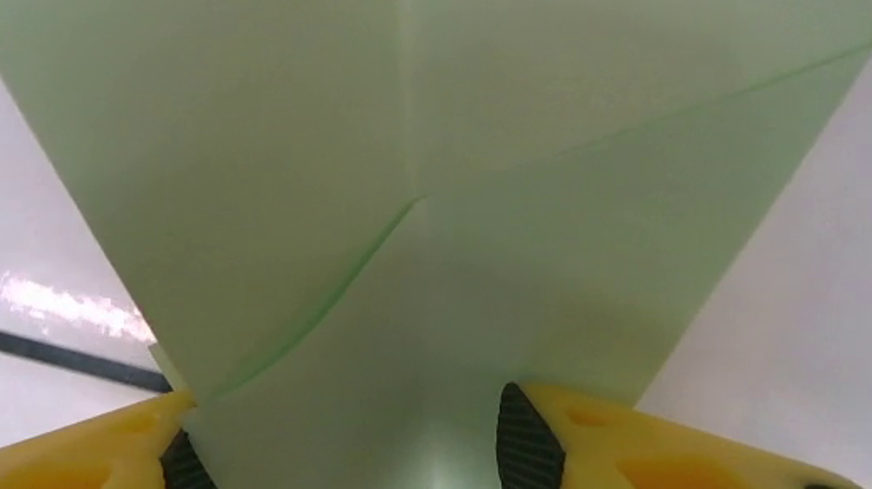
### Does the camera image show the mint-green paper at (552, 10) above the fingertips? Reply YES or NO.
YES

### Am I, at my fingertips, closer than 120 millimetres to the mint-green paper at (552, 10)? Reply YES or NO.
YES

